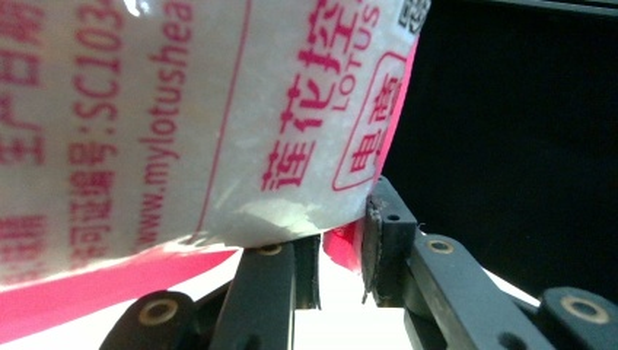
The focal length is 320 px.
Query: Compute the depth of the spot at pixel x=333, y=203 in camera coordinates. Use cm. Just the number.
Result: 7.3
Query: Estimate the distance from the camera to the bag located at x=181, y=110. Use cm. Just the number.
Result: 4.7
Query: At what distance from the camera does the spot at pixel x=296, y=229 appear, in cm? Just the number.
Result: 7.2
